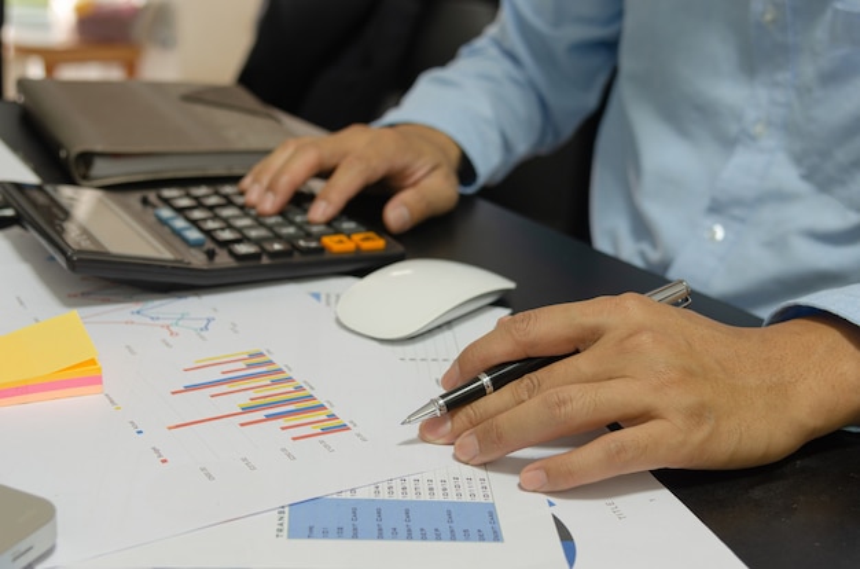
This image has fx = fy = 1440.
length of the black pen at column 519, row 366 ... 0.138 metres
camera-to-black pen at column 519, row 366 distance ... 0.634 metres
